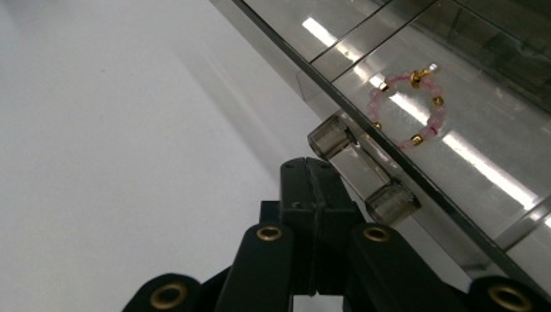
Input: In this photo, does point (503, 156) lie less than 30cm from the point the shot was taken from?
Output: Yes.
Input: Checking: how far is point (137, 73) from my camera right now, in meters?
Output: 0.186
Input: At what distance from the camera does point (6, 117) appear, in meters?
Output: 0.196
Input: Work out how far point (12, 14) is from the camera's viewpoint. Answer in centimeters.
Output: 24.3
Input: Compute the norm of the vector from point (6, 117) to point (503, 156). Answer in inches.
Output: 10.8
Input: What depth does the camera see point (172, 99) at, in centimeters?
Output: 17.2
